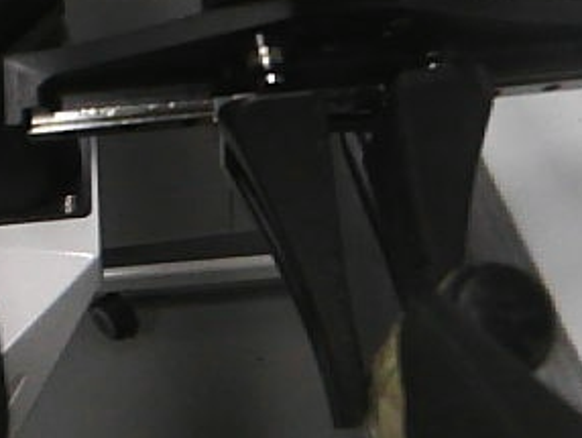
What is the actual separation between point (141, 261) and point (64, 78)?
3.917 ft

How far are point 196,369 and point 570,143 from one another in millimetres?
1051

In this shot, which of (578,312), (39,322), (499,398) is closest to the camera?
(499,398)

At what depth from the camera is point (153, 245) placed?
1.395m

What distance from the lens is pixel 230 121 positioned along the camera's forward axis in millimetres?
222

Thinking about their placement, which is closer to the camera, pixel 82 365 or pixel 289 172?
pixel 289 172

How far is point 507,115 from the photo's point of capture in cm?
38.5

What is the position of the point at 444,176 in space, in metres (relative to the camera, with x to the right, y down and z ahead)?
(0.034, -0.010, 0.225)

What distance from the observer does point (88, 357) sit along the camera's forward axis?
4.631 feet

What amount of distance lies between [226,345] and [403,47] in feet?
3.809

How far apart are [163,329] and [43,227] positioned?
3.061 ft

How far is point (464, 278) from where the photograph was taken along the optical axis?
0.210 m

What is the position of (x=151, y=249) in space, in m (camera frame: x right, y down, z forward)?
(-0.195, 0.043, 1.398)

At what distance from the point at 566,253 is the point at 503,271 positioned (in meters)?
0.135

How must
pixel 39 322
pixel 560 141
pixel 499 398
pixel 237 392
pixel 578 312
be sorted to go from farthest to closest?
pixel 237 392 → pixel 39 322 → pixel 560 141 → pixel 578 312 → pixel 499 398

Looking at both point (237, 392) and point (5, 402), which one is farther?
point (237, 392)

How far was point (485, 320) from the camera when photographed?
0.202 metres

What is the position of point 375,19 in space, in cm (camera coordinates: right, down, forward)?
(2.0, -4.6, 22.8)

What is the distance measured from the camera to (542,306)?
208 mm

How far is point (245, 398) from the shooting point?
1.313 metres

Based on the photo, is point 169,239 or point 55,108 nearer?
point 55,108

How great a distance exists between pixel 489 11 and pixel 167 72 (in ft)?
0.255

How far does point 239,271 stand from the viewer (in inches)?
55.63
